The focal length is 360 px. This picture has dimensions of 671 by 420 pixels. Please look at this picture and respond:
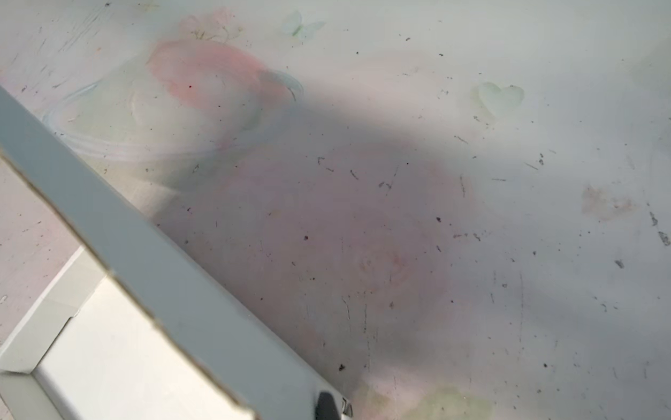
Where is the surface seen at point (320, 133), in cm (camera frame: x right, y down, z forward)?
(-1.3, -6.0, 30.7)

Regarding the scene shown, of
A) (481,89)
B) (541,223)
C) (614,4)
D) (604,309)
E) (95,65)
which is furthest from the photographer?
(95,65)

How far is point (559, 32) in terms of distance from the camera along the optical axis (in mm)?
320

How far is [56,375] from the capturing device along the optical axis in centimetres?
24.6

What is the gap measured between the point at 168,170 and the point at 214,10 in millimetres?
192

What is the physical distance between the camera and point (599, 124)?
0.28 m

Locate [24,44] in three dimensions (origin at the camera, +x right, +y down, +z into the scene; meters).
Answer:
(-0.382, -0.189, 0.411)

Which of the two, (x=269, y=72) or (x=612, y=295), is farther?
(x=269, y=72)

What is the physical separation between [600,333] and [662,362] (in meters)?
0.03

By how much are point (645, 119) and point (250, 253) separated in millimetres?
302

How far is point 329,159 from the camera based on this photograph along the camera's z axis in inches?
11.64

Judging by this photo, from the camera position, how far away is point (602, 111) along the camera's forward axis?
11.27 inches

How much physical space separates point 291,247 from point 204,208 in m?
0.08

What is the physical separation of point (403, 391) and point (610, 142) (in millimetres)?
220

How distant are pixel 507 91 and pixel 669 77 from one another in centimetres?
11.2

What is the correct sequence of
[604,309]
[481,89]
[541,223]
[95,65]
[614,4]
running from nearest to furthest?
1. [604,309]
2. [541,223]
3. [481,89]
4. [614,4]
5. [95,65]

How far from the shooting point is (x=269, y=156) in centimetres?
30.4

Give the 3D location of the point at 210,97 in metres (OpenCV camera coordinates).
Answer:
(-0.121, -0.101, 0.339)

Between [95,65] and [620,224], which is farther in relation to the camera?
[95,65]

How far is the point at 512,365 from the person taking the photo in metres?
0.22

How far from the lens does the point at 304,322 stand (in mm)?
245

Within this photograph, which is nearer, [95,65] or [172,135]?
[172,135]

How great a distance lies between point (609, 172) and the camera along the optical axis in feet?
0.87
